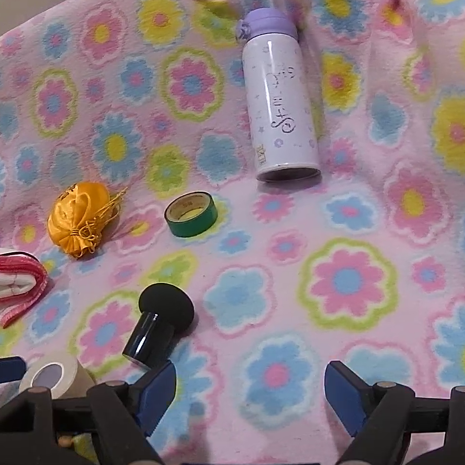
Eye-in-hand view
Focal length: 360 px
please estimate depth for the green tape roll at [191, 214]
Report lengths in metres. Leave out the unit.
0.343
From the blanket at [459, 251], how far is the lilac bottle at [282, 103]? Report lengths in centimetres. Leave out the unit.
20.5
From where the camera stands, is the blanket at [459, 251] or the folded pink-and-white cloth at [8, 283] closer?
blanket
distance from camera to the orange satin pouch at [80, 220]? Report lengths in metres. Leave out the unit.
0.322
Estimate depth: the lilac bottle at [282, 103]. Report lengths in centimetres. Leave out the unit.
30.2
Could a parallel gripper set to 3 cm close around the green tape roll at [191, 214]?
no
